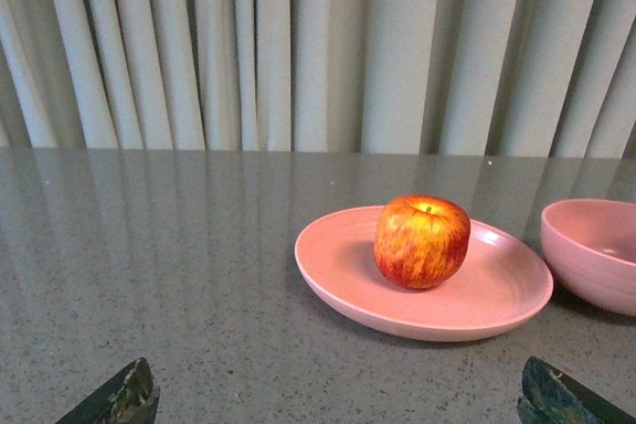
Which side of the plate near 500,287 would you tap to send it toward the middle of the picture, left or right? Answer: right
From the camera's perspective, if the gripper moves sideways to knock the apple aside, is the gripper side farthest from the apple its right or left? Answer: left
To come at the apple from its side facing the gripper, should you approach it from its left or right, in the camera's view? Answer: left
If the image were flipped top to bottom before planning, on which side, left or right, would the plate near 500,287 appear? Answer: right
If the bowl near 591,236 slid sideways at a constant speed, which way, right or left, would get it out of the photo later? Answer: left
